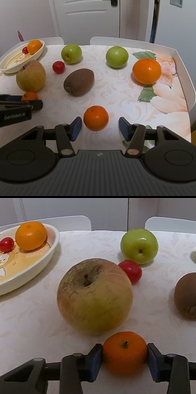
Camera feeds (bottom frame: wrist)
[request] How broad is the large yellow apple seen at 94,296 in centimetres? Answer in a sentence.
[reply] I'd put it at 7.0 centimeters.
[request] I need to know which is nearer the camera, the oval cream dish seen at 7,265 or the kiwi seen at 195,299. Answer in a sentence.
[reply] I'd say the kiwi.
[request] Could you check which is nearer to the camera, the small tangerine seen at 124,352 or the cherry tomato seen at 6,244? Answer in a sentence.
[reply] The small tangerine is the nearer one.
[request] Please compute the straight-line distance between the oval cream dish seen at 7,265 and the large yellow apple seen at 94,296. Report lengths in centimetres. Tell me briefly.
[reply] Somewhere around 21.7 centimeters.
